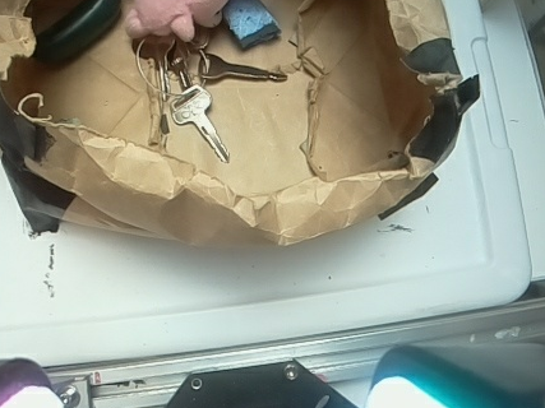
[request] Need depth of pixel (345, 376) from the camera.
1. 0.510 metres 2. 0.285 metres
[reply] 2
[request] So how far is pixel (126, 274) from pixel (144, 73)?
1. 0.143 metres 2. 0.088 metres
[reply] 1
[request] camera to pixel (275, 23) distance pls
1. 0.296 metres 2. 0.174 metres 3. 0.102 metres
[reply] 1
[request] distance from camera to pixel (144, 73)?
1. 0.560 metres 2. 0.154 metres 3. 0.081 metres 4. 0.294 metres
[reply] 4
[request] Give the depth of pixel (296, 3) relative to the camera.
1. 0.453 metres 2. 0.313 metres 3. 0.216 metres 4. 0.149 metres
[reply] 2
